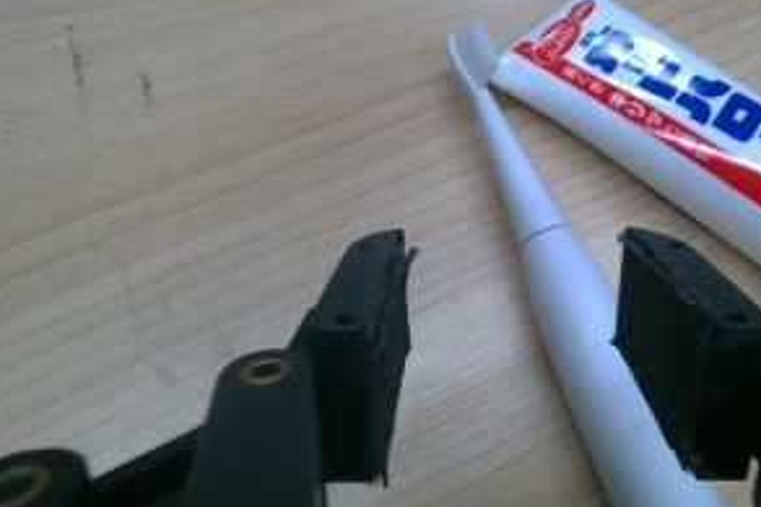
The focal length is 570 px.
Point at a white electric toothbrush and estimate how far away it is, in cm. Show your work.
Location: (557, 292)
Endpoints: (536, 322), (608, 286)
Span in pixels = sqrt((608 - 536)^2 + (322 - 286)^2) = 80 px
Physical span: about 2.2 cm
Distance from the camera = focal length * physical span / span in pixels = 570 * 2.2 / 80 = 15.7 cm
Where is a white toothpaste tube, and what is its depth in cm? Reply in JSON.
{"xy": [736, 146], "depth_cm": 16.2}
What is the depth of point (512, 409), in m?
0.16
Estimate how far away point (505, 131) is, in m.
0.18
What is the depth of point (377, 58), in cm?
20.6
